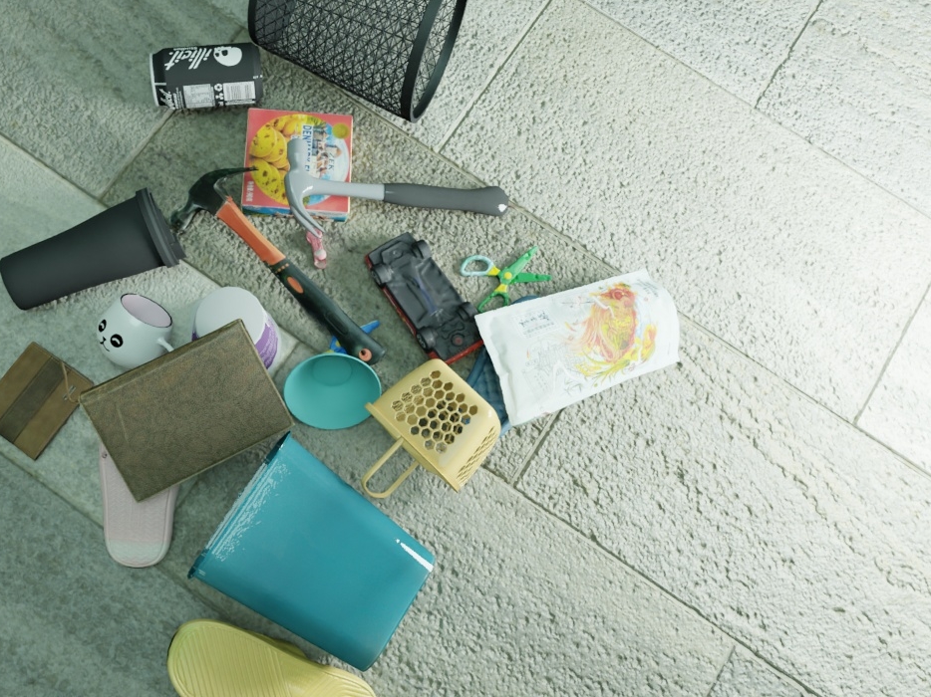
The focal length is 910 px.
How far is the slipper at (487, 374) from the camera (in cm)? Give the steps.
Opposite edges: (531, 294), (501, 434)
Actual size across the view ≈ 18.5 cm
Apparent size = √((531 - 501)² + (434 - 294)²) = 143 px
Depth = focal length · actual size / apparent size = 910 · 18.5 / 143 = 117.7 cm
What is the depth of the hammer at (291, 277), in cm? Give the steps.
Opposite edges: (182, 208), (384, 352)
Actual size across the view ≈ 32.2 cm
Apparent size = √((384 - 182)² + (352 - 208)²) = 248 px
Depth = focal length · actual size / apparent size = 910 · 32.2 / 248 = 118.2 cm
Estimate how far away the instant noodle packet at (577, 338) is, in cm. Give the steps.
Opposite edges: (494, 371), (676, 310)
Actual size across the view ≈ 24.5 cm
Apparent size = √((676 - 494)² + (371 - 310)²) = 192 px
Depth = focal length · actual size / apparent size = 910 · 24.5 / 192 = 116.1 cm
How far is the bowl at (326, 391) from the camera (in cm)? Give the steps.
Opposite edges: (282, 390), (381, 390)
Actual size across the view ≈ 12.4 cm
Apparent size = 381 - 282 = 99 px
Depth = focal length · actual size / apparent size = 910 · 12.4 / 99 = 114.0 cm
